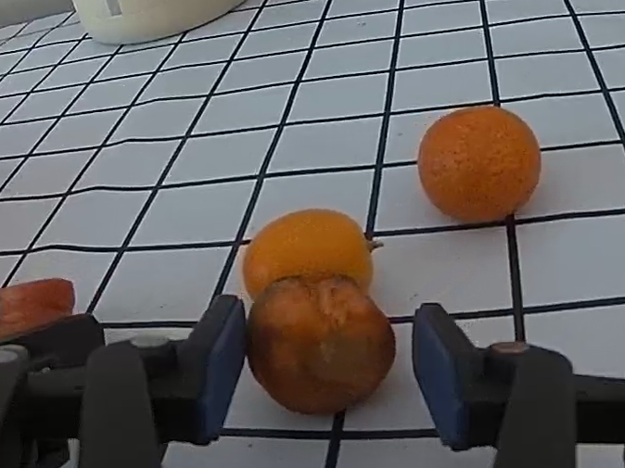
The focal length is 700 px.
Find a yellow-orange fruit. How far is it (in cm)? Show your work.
Location: (307, 253)
Edge pixels: (243, 254), (371, 247)
Apparent span = √((371 − 243)² + (254 − 247)²) = 128 px
True span ≈ 3.6 cm
Distance from the camera = focal length × true span ÷ apparent span = 700 × 3.6 ÷ 128 = 19.7 cm
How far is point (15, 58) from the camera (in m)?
0.483
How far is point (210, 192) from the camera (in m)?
0.274
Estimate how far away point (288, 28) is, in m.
0.408
